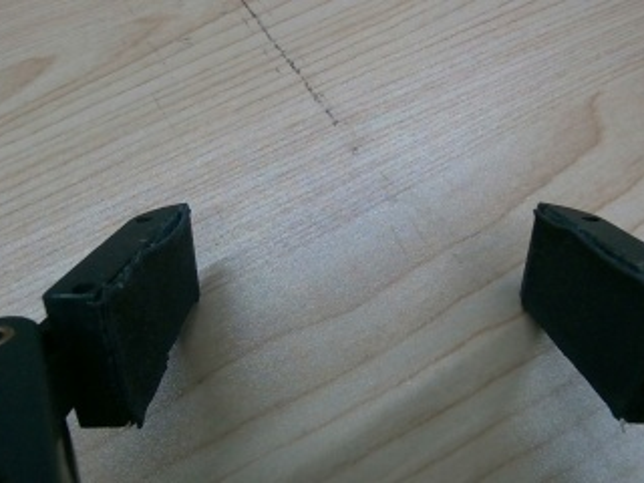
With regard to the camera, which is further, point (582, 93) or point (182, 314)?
point (582, 93)

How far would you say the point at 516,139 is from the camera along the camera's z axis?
0.120 meters

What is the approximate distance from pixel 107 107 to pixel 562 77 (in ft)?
0.443

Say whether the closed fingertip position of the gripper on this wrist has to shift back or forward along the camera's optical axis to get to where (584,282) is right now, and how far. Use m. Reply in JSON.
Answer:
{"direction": "back", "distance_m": 0.033}

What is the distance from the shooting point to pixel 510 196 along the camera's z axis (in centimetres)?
11.3

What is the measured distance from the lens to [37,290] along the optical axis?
0.104 m

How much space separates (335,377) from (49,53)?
129 millimetres

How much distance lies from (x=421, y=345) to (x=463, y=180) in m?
0.046

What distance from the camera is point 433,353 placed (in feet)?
0.318

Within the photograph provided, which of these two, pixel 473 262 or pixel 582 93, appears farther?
pixel 582 93

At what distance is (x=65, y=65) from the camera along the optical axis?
0.133m

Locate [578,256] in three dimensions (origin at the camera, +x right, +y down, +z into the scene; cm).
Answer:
(4.6, 0.3, 7.6)

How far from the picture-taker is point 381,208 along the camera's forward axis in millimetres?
112

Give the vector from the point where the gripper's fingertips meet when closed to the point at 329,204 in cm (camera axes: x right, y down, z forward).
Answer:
(-0.5, -0.5, 0.5)

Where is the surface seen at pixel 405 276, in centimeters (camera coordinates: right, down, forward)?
(2.0, 0.8, 10.4)

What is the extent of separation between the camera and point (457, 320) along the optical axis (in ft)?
0.327

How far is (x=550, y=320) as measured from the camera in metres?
0.084

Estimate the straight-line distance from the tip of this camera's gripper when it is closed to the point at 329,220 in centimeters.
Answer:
0.6

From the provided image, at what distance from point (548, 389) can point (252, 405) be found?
64 millimetres

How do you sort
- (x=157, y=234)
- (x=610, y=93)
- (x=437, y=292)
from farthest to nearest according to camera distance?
(x=610, y=93)
(x=437, y=292)
(x=157, y=234)

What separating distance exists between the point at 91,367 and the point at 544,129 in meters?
0.123

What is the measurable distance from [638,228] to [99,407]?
12.6 cm

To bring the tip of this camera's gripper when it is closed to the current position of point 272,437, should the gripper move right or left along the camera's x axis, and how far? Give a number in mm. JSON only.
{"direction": "left", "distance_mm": 17}

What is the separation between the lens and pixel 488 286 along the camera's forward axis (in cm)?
10.3

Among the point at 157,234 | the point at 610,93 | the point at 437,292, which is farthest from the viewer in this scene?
the point at 610,93

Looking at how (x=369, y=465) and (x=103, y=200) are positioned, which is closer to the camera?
(x=369, y=465)

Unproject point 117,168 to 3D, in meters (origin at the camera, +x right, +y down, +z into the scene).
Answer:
(-0.055, -0.020, 0.118)
